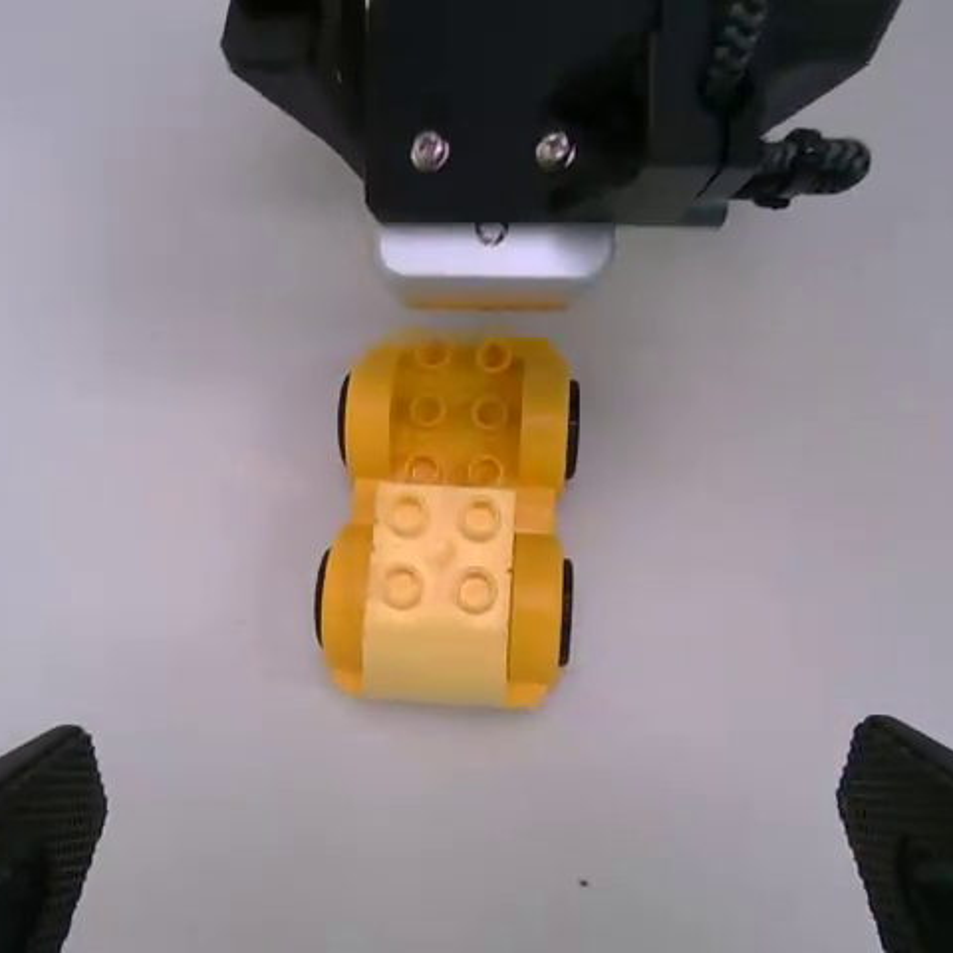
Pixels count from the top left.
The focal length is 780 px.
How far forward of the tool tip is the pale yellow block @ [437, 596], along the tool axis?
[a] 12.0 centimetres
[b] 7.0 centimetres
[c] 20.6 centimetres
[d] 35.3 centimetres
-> [b]
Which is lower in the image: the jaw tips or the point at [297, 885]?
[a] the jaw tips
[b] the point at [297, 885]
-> [b]
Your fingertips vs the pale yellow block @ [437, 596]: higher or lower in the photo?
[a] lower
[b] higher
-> [a]
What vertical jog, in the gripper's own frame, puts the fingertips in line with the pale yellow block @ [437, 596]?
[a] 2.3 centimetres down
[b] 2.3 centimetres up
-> [a]
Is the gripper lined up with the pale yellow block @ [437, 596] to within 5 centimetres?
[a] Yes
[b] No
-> [a]
